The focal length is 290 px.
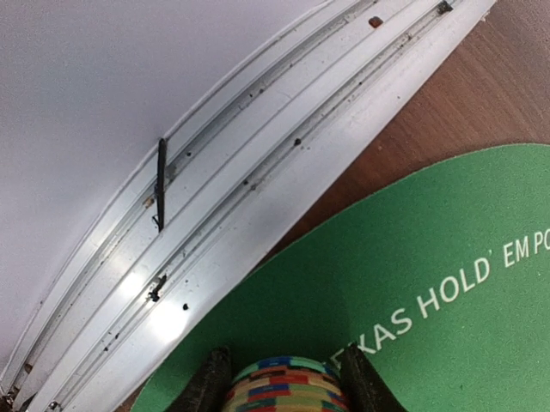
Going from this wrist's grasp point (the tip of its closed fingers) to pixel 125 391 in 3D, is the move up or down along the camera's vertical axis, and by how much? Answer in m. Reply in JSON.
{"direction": "down", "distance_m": 0.024}

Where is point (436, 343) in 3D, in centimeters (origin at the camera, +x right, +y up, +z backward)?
(6.2, -5.3, -9.9)

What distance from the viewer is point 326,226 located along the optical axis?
3.77 inches

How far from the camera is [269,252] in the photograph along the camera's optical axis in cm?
9.8

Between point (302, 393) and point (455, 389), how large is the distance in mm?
90

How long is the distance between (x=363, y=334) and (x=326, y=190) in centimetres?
5.4

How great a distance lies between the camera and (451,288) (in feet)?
0.33

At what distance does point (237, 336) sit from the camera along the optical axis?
0.09 meters

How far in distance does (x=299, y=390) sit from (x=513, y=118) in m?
0.15

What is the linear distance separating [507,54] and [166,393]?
0.747ft

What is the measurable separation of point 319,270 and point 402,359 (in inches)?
2.04

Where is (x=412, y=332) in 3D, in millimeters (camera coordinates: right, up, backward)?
(50, -46, -98)

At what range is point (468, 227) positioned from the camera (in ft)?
0.33

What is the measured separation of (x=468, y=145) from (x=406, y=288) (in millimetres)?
65

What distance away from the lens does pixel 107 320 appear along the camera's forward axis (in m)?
0.10

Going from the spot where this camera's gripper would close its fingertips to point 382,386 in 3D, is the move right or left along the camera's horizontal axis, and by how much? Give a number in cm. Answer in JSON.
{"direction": "right", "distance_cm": 2.6}

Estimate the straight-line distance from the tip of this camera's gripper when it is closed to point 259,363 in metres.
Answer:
0.01

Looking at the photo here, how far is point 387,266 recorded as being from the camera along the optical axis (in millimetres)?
98

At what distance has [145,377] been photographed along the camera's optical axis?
95 mm

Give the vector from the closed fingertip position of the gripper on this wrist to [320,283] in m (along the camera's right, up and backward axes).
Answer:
(0.012, 0.029, -0.002)

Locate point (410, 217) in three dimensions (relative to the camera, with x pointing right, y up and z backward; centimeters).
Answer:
(4.6, -0.1, -9.8)

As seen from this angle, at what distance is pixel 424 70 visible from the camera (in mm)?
102
